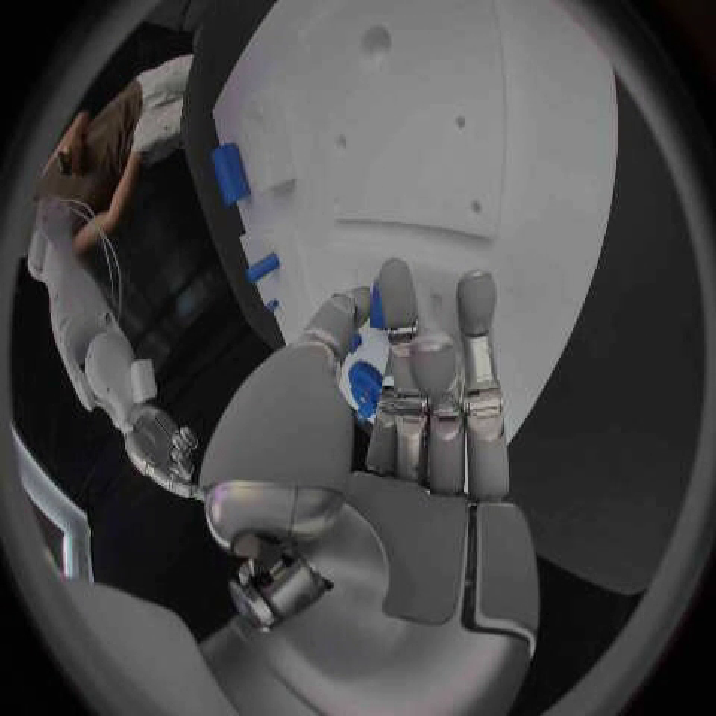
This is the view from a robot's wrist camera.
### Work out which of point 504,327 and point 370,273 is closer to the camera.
point 504,327

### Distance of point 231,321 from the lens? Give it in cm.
116.6

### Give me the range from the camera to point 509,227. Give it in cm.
7.4

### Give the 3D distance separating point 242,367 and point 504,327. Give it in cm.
132.2

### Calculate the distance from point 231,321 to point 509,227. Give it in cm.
144.0

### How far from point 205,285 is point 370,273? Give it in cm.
122.0

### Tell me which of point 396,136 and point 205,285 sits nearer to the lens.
point 396,136

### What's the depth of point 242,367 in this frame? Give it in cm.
113.0

